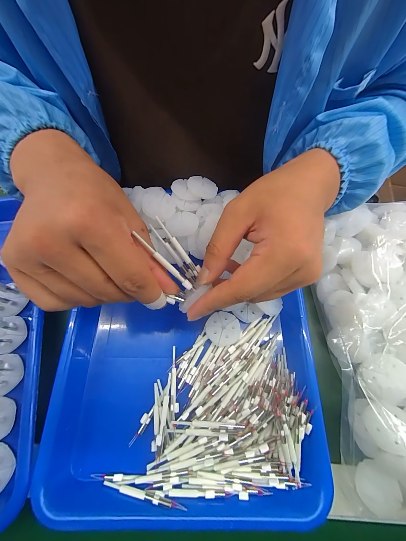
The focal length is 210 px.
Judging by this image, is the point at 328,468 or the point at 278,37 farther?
the point at 328,468

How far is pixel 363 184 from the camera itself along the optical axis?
0.192m

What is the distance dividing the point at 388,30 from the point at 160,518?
41.8 centimetres

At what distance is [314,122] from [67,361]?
0.330 meters

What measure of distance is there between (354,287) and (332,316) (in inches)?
1.56

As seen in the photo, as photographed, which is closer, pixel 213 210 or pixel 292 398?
pixel 292 398

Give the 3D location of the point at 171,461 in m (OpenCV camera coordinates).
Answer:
(-0.028, 0.170, 0.190)

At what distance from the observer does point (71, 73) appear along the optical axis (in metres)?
0.166

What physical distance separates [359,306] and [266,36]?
0.249 meters

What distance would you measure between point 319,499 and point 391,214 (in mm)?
322

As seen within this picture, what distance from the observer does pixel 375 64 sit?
0.581 ft

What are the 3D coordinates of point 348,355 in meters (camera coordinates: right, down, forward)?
(0.145, 0.084, 0.212)

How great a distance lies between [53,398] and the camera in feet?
0.638

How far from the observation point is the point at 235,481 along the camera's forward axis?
0.591 feet

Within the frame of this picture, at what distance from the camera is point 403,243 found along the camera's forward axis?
24.2cm

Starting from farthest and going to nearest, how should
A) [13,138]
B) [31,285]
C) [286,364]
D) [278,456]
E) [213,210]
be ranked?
[213,210]
[286,364]
[278,456]
[13,138]
[31,285]

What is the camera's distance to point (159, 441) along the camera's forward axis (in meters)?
0.194

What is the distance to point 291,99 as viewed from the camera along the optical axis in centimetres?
16.9

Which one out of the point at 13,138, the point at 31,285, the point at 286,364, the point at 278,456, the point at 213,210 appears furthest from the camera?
the point at 213,210

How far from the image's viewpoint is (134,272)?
135 mm

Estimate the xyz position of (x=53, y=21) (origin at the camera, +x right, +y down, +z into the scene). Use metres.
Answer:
(-0.100, -0.167, 0.143)

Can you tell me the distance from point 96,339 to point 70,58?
249mm
